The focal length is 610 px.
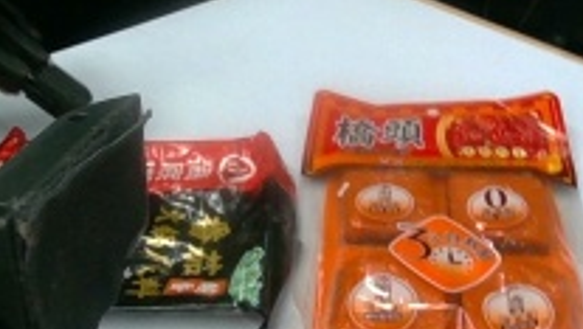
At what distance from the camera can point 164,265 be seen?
0.355 m

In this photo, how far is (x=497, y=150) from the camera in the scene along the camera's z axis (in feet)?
1.401

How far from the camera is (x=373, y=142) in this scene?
1.471 ft

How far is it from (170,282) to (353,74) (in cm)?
27.4

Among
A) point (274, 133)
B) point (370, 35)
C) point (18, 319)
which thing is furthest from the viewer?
point (370, 35)

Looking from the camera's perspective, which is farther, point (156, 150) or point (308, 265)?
point (156, 150)

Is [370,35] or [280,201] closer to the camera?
[280,201]

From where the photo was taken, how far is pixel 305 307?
0.348 metres

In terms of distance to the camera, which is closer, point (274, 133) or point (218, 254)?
point (218, 254)

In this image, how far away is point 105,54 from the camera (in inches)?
23.49

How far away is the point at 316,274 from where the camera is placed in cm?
36.0

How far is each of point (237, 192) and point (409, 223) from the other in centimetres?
11.1

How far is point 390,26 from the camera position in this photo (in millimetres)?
612

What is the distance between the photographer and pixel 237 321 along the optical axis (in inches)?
13.56

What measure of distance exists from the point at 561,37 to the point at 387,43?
1.302 m

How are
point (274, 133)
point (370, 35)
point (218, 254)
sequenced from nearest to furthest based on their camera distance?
point (218, 254)
point (274, 133)
point (370, 35)

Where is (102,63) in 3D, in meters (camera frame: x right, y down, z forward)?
(-0.178, -0.097, 0.584)

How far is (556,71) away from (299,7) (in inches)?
10.94

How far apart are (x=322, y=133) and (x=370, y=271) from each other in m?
0.147

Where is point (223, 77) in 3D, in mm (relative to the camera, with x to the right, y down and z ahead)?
(-60, -79, 550)

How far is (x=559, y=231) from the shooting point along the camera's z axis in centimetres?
35.9

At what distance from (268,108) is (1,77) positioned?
0.653 feet

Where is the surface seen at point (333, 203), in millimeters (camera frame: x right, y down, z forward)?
(27, 24, 394)
